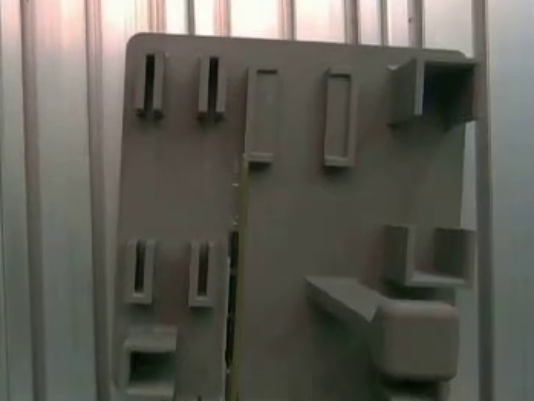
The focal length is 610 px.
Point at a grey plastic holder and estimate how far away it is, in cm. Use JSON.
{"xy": [348, 133], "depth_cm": 35.4}
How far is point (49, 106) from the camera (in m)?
0.371
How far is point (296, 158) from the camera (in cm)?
36.4
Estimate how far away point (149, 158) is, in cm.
36.4
